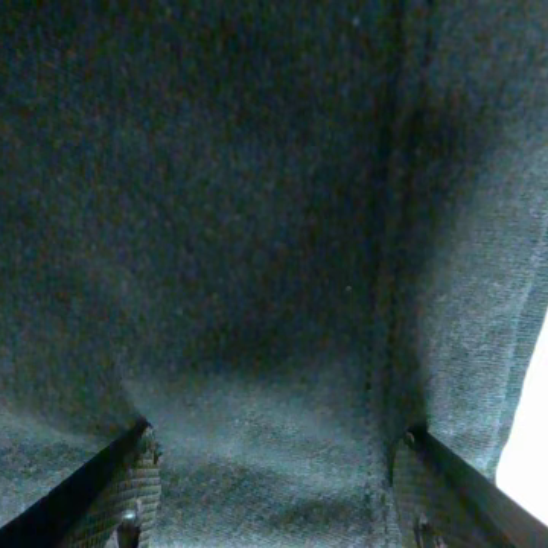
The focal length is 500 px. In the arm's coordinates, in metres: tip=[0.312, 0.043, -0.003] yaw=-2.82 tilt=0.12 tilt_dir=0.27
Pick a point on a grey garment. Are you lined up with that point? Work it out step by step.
Grey garment: pixel (191, 213)
Where the gripper would land: (276, 445)
Offset right in the image ≈ -0.014 m
Offset up in the image ≈ 0.046 m
Image right, in the arm's axes = (cos(yaw), sin(yaw)) = (cos(-2.82), sin(-2.82)) = (-0.949, -0.316)
Image up, in the arm's axes = (-sin(yaw), cos(yaw)) = (0.316, -0.949)
Move = offset right · image right + offset up · image up = -0.014 · (-0.949, -0.316) + 0.046 · (0.316, -0.949) = (0.028, -0.039) m
Target = tip + move = (0.312, 0.043) + (0.028, -0.039) = (0.340, 0.004) m
Distance to move = √(0.028² + (-0.039)²) = 0.048 m
Lined up (within 0.02 m)? 0.048 ≥ 0.02, so no
